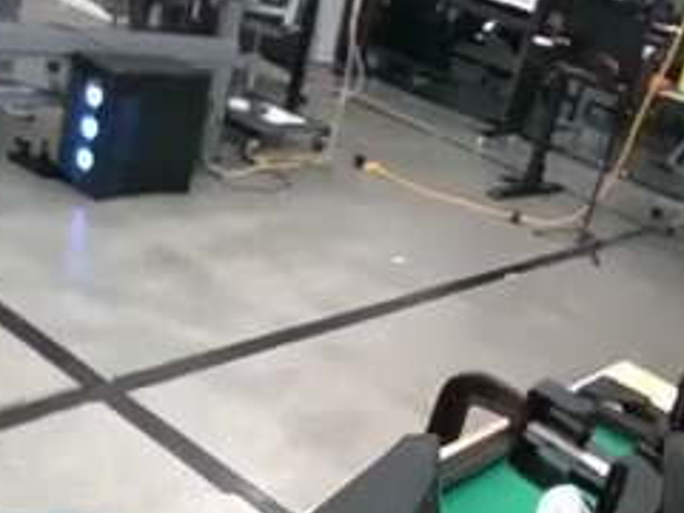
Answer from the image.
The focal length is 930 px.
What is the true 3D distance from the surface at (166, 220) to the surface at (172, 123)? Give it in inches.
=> Best guess: 14.5 inches.
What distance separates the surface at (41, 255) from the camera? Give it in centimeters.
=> 282.0 centimeters from the camera.
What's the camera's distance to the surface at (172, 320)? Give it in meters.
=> 2.622 meters from the camera.
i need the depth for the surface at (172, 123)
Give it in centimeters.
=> The depth is 339.7 centimeters.
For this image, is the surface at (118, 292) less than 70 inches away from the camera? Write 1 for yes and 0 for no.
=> 0
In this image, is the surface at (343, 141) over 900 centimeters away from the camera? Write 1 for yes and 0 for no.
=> 0
